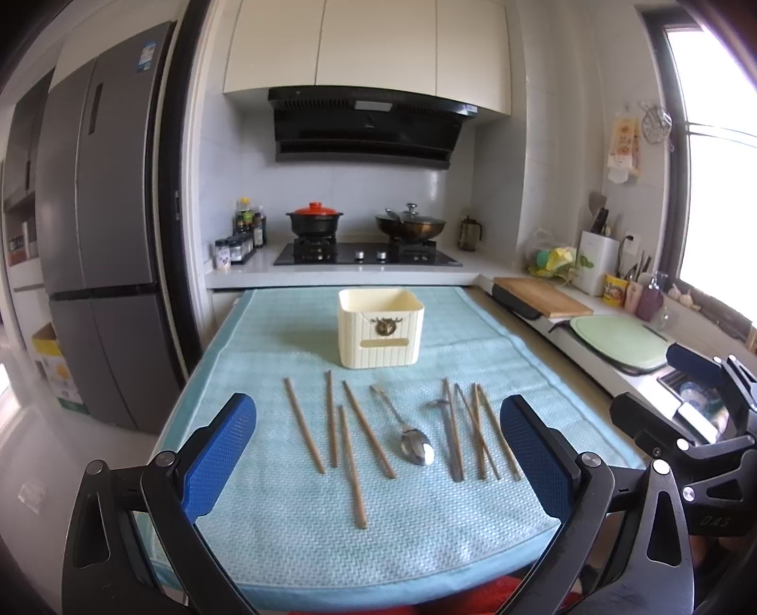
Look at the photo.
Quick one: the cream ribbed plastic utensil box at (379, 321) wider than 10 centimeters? yep
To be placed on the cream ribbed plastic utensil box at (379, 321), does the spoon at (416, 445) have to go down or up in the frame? up
